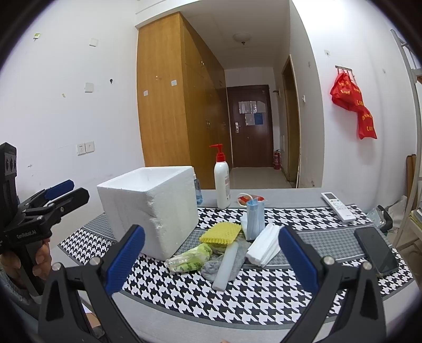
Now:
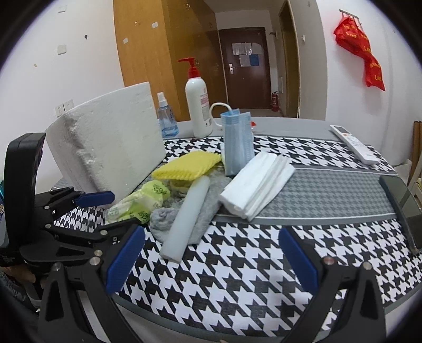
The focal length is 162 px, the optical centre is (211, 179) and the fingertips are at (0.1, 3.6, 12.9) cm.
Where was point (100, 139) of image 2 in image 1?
[166, 211]
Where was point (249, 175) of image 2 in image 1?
[262, 241]
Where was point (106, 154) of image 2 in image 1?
[168, 222]
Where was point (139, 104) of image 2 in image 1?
[187, 185]
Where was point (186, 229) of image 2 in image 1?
[227, 273]
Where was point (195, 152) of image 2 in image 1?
[223, 223]
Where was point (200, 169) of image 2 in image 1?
[233, 237]
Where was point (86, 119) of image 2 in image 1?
[159, 197]
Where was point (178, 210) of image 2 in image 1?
[221, 262]
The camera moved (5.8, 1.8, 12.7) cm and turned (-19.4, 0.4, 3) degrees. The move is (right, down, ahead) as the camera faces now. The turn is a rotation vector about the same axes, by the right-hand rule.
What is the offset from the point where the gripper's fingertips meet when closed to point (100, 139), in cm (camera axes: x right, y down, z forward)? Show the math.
Same point in image 1: (166, 211)
Lens distortion: too large to triangulate
Estimated depth ≈ 17.4 cm
Right of the camera ≈ -14.8 cm
Down from the camera ≈ -5.4 cm
From the fingertips = (right, down, depth) - fingertips = (-14.8, -5.4, 17.4) - (0.1, 3.6, 12.9) = (-14.9, -9.0, 4.5) cm
Between the fingers? no
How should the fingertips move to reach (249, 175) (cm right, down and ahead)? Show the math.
Same point in image 1: (262, 241)
Lens distortion: too large to triangulate
Estimated depth ≈ 19.7 cm
Right of the camera = (x - centre x) * depth / focal length = (249 - 211) * 19.7 / 162 = 4.6 cm
Down from the camera = (y - centre y) * depth / focal length = (175 - 179) * 19.7 / 162 = -0.5 cm
From the fingertips = (right, down, depth) - fingertips = (4.6, -0.5, 19.7) - (0.1, 3.6, 12.9) = (4.5, -4.1, 6.8) cm
Between the fingers? no
